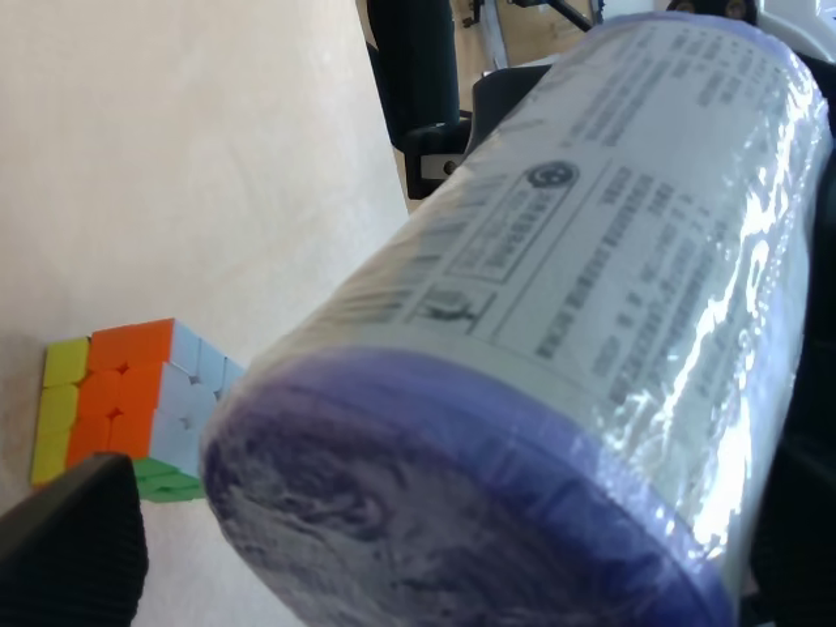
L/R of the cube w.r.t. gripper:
left
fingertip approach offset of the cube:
15.3 cm
